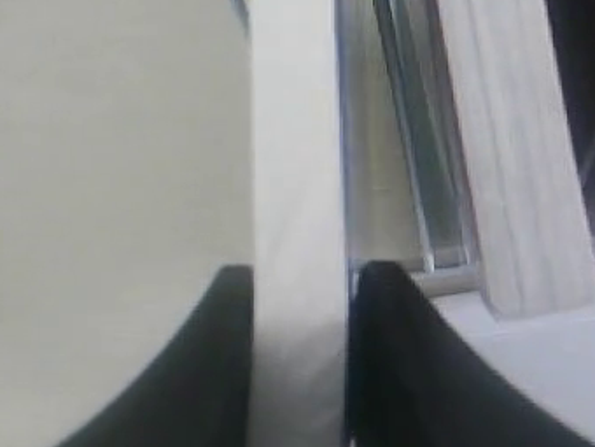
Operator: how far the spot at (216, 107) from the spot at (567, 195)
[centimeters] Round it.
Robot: 24 cm
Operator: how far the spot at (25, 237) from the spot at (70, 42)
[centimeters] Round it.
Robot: 9 cm
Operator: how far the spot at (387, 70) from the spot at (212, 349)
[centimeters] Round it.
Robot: 26 cm
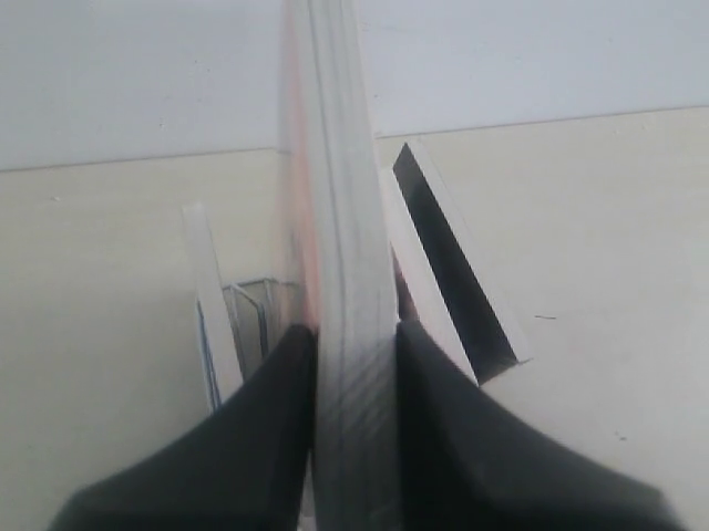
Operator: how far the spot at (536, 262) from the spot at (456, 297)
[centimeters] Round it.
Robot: 29 cm
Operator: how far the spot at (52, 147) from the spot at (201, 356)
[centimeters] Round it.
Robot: 24 cm
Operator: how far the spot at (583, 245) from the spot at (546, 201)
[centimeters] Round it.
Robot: 6 cm
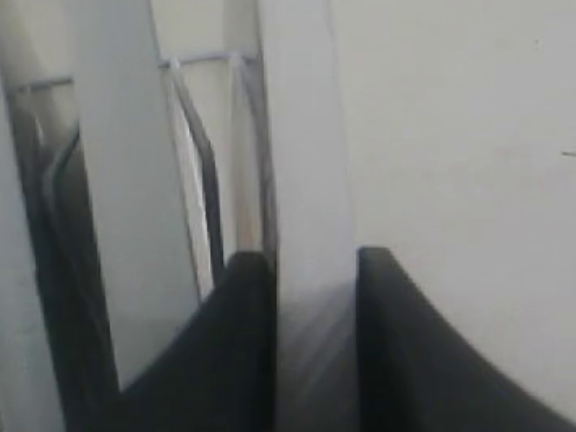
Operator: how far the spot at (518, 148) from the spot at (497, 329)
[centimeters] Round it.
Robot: 9 cm
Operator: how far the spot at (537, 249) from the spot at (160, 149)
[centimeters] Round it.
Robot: 27 cm
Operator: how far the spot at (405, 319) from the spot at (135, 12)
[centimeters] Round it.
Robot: 9 cm
